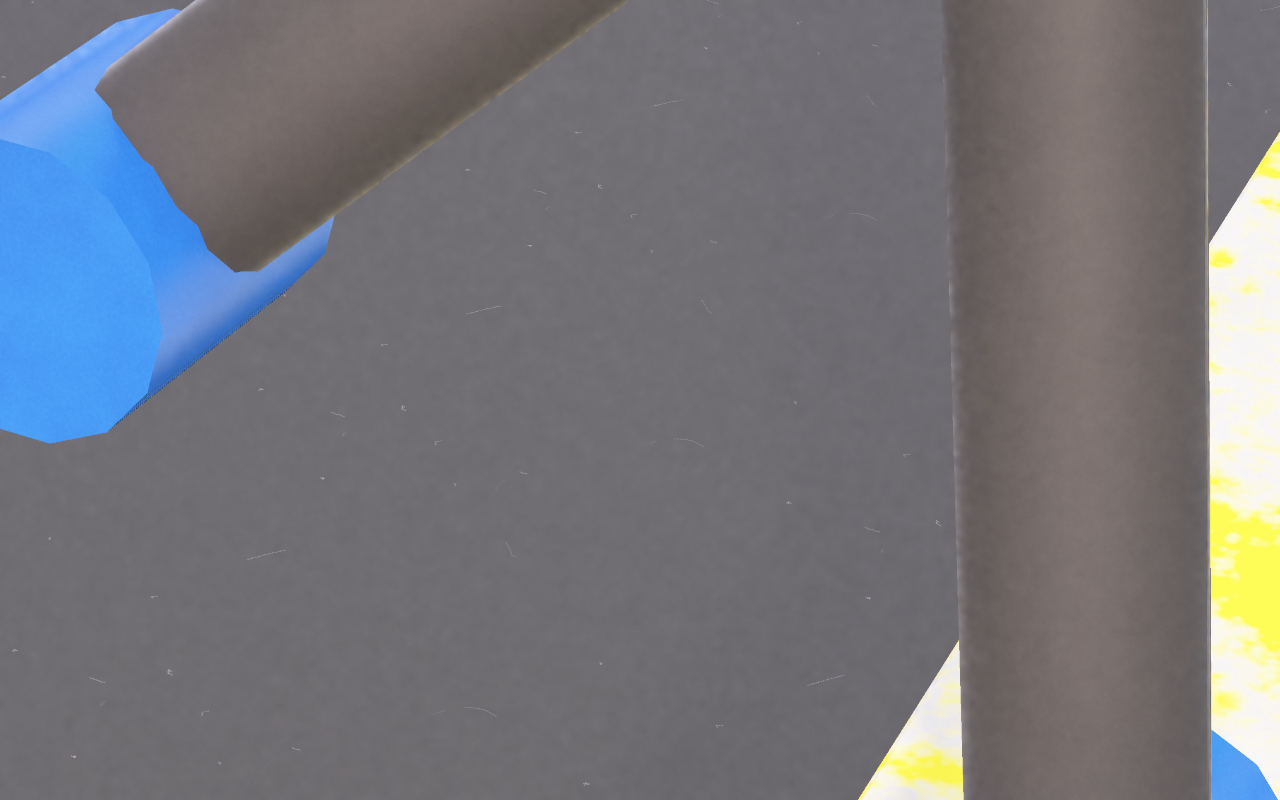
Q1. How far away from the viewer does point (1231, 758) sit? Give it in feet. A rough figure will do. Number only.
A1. 4

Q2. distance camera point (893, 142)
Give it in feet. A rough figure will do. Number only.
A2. 13

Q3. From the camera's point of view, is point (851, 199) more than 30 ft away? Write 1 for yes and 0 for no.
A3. 0

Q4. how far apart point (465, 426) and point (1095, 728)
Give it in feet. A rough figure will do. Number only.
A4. 7

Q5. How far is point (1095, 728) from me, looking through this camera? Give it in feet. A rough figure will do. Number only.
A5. 4

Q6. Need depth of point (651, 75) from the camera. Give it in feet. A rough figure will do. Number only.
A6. 13

